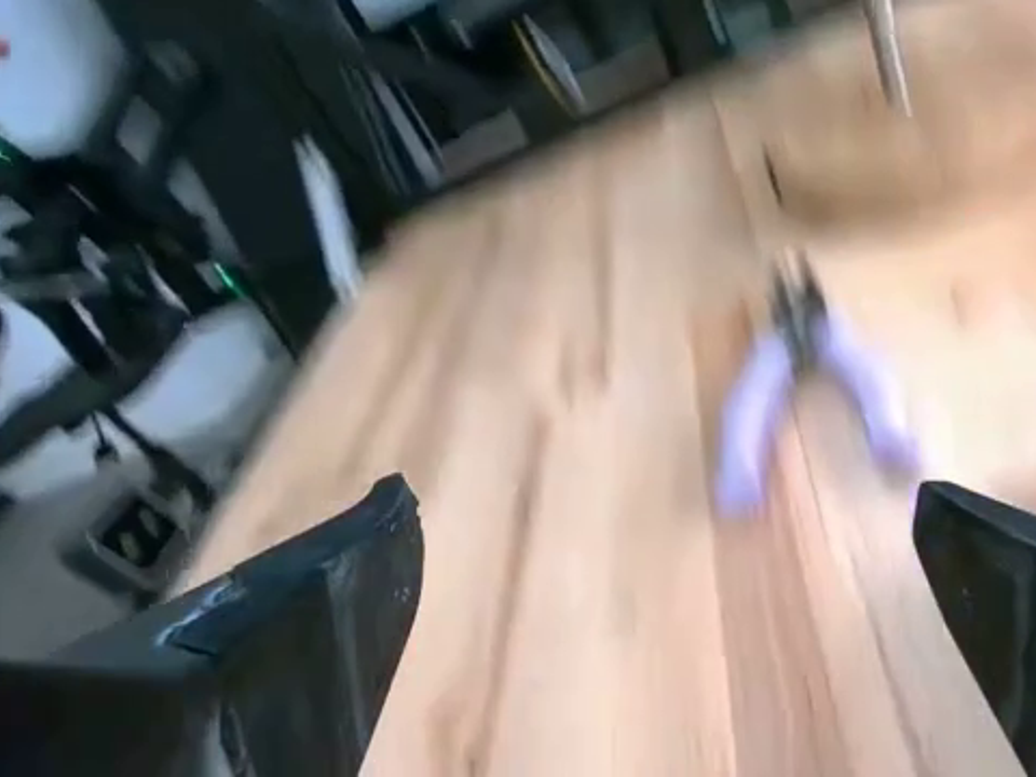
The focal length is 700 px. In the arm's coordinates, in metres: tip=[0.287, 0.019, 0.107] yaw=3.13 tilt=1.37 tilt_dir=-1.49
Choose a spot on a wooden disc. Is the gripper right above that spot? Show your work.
Wooden disc: pixel (868, 162)
Going straight down, the gripper lands: below the picture
Gap right in the picture ≈ 0.096 m
Gap up in the picture ≈ 0.252 m
Picture right, in the arm's axes = (cos(yaw), sin(yaw)) = (cos(3.13), sin(3.13)) = (-1.000, 0.012)
Picture up, in the arm's axes = (-sin(yaw), cos(yaw)) = (-0.012, -1.000)
Move = gap right × picture right + gap up × picture up = 0.096 × (-1.000, 0.012) + 0.252 × (-0.012, -1.000) = (-0.099, -0.251) m
New position = tip + move = (0.287, 0.019) + (-0.099, -0.251) = (0.188, -0.232) m
Distance to move = √((-0.099)² + (-0.251)²) = 0.270 m
Lined up (within 0.02 m)? 0.270 ≥ 0.02, so no
